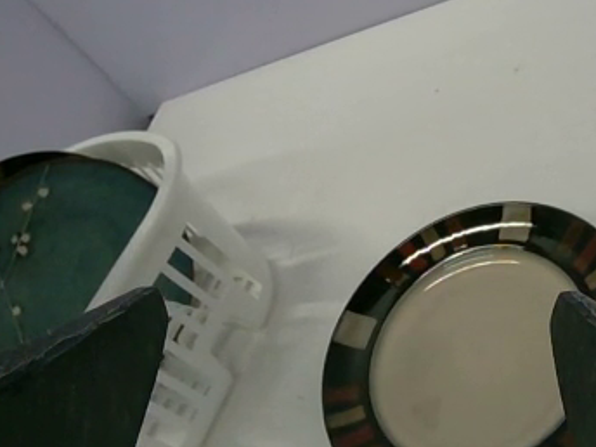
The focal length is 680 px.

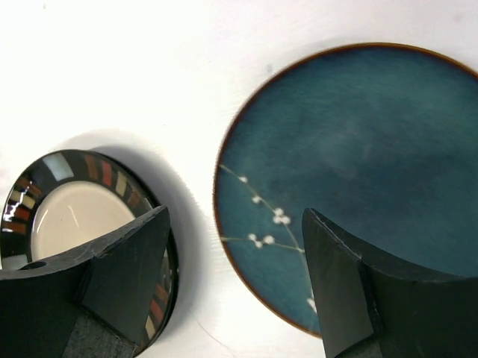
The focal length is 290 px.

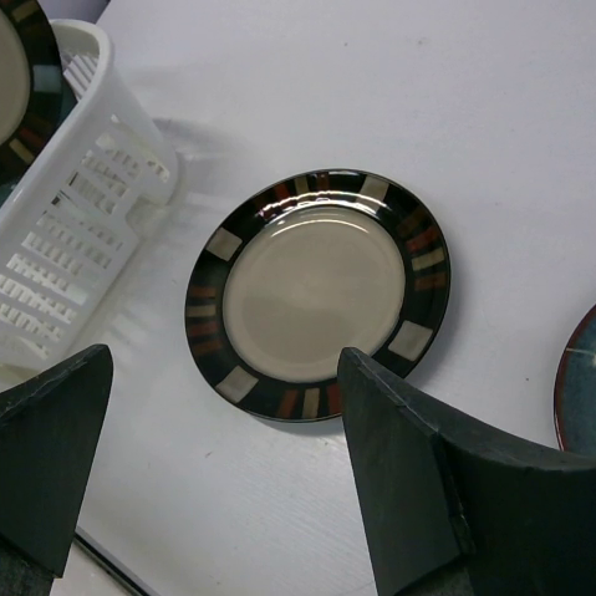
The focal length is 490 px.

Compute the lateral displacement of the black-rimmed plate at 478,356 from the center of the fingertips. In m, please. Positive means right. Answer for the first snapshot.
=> 0.069
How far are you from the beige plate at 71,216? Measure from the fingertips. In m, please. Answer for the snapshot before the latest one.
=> 0.246
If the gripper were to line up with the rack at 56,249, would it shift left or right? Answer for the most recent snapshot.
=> left
